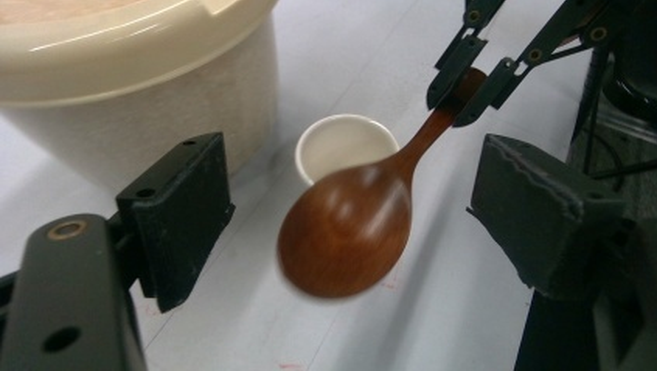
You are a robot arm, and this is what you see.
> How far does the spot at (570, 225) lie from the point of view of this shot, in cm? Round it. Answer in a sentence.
The range from the camera to the spot at (570, 225) is 7 centimetres.
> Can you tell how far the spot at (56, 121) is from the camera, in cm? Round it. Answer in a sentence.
The image puts the spot at (56, 121) at a depth of 16 centimetres.
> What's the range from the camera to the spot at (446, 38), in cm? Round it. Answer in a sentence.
Along the camera's viewing axis, the spot at (446, 38) is 37 centimetres out.
